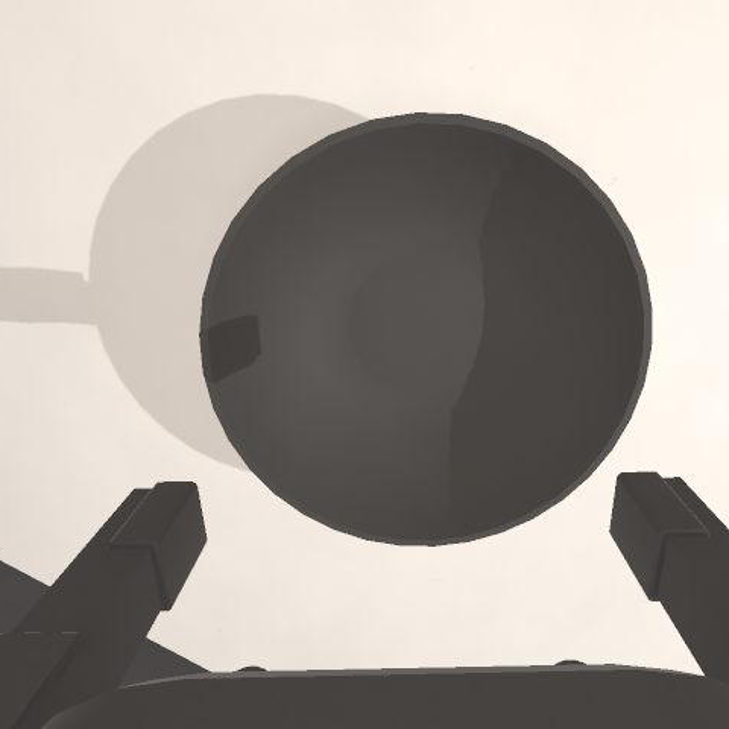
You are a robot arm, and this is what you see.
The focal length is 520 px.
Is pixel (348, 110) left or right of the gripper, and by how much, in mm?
22 mm left.

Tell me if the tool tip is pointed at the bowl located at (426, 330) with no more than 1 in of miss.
Yep.

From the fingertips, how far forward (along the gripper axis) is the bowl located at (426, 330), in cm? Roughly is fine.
Roughly 12 cm.

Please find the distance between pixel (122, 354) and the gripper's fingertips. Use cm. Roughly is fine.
Roughly 18 cm.

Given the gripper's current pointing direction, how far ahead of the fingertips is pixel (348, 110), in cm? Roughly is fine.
Roughly 12 cm.

